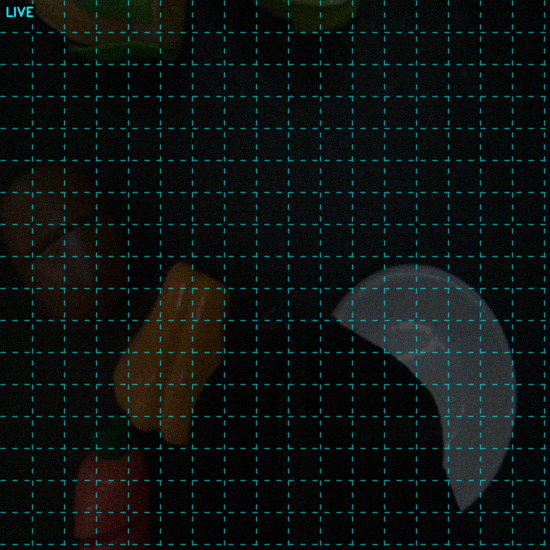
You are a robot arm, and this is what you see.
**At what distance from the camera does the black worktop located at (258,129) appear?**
17.4cm

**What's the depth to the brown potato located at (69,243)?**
14.0cm

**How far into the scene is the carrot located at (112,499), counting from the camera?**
15.5cm

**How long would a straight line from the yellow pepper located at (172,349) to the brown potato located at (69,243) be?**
5.4cm

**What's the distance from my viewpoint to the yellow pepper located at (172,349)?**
14.8cm

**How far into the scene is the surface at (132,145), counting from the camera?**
17.8cm

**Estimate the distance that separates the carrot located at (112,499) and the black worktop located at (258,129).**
15.1cm

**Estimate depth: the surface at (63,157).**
18.0cm

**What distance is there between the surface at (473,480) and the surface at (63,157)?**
24.5cm

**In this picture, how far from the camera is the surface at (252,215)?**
17.6cm

